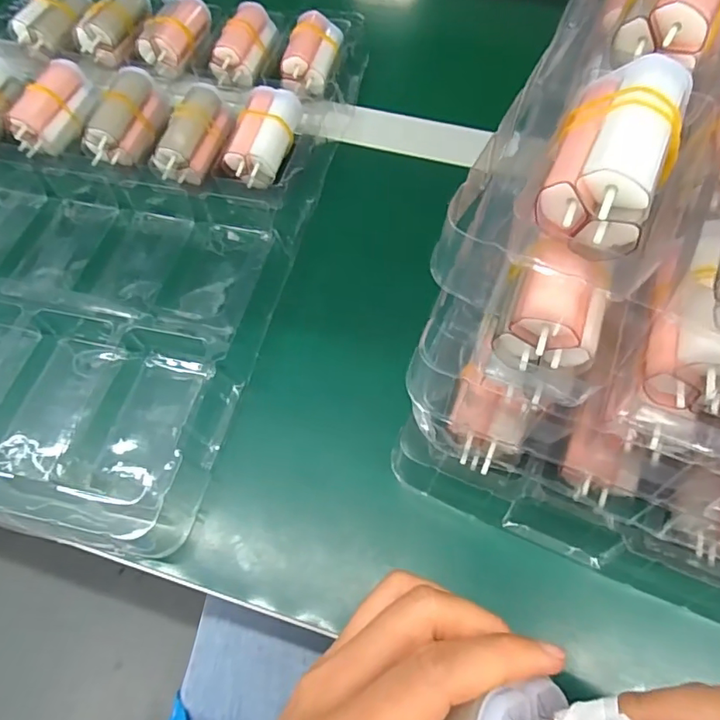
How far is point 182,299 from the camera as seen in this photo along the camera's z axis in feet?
0.980

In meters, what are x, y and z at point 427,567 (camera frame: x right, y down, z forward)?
(0.031, 0.095, 0.234)

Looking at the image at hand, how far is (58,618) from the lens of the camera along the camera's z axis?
881 millimetres

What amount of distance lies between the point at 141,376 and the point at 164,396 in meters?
0.018

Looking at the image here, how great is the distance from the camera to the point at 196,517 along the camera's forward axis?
0.244m

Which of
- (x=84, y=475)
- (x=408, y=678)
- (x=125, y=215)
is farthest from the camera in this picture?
(x=125, y=215)

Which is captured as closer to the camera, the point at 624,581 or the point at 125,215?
the point at 624,581

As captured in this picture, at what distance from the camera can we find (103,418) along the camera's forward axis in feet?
0.872

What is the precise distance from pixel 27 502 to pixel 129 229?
17.7 centimetres

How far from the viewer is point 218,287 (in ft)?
0.994

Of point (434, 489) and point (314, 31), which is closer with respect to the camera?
point (434, 489)

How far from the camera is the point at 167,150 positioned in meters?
0.323

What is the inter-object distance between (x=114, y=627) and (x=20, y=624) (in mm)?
147

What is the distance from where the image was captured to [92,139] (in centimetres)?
33.4

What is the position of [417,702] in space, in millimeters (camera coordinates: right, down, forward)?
(16, 97, 145)

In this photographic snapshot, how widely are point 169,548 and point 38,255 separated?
0.205m

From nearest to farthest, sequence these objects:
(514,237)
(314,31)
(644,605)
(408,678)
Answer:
(408,678) < (514,237) < (644,605) < (314,31)

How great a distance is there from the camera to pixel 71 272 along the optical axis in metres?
0.312

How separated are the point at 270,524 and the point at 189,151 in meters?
0.231

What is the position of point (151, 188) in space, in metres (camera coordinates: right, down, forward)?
(-0.138, -0.113, 0.345)

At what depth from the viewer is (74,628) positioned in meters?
0.897

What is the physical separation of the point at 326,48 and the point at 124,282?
0.223 metres

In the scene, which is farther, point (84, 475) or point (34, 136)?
point (34, 136)
